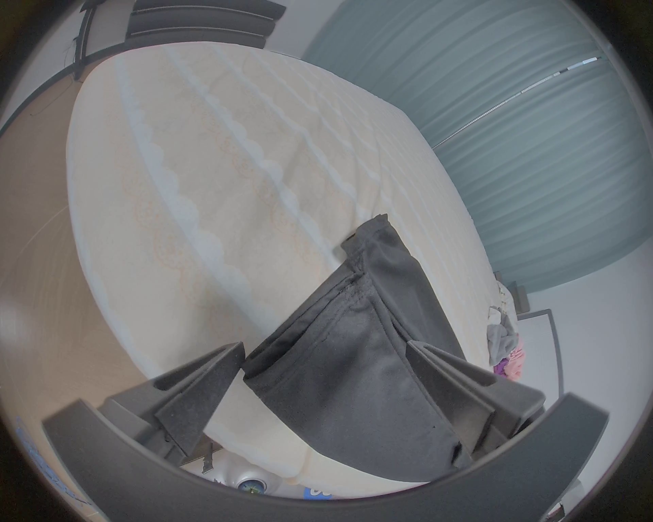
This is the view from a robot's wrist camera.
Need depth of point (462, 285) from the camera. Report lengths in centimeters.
36.2 cm.
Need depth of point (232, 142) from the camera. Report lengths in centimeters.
12.3 cm.
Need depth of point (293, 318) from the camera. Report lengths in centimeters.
11.5 cm.
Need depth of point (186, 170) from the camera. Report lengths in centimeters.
9.6 cm.
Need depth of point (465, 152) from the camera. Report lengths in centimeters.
100.3 cm.
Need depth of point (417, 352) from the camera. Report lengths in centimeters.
8.1 cm.
